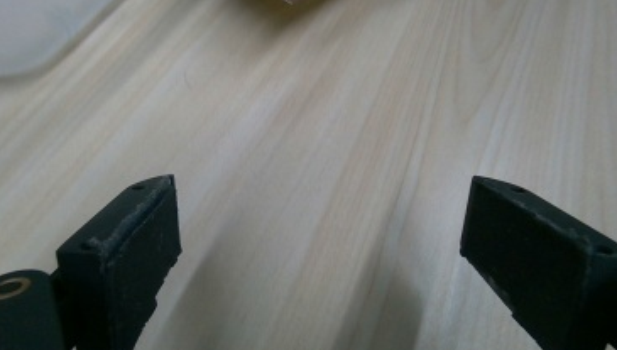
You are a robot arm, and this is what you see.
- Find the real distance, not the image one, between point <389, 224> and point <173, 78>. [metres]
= 0.103
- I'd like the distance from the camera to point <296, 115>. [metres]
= 0.147
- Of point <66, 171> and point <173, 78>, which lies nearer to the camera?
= point <66, 171>
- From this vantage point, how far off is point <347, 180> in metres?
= 0.136
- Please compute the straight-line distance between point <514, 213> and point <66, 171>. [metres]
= 0.137
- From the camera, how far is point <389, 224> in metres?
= 0.130
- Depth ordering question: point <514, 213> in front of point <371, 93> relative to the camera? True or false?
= True
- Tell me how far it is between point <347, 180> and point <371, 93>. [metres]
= 0.043
